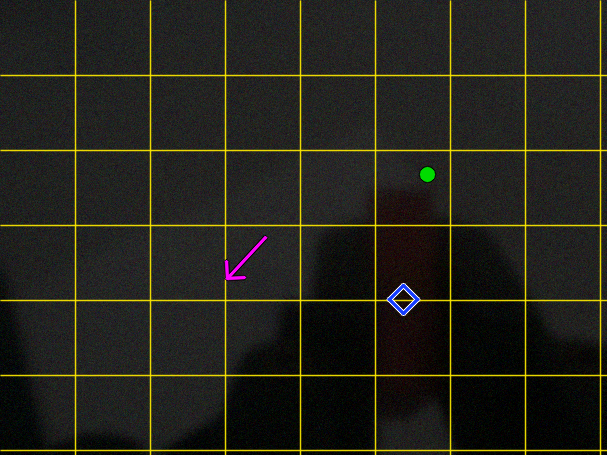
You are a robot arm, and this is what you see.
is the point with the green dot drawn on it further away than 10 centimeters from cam yes
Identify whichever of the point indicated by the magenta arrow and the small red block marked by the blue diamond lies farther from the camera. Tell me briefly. Farther: the point indicated by the magenta arrow
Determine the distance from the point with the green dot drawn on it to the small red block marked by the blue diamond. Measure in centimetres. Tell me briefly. The distance is about 13.4 centimeters.
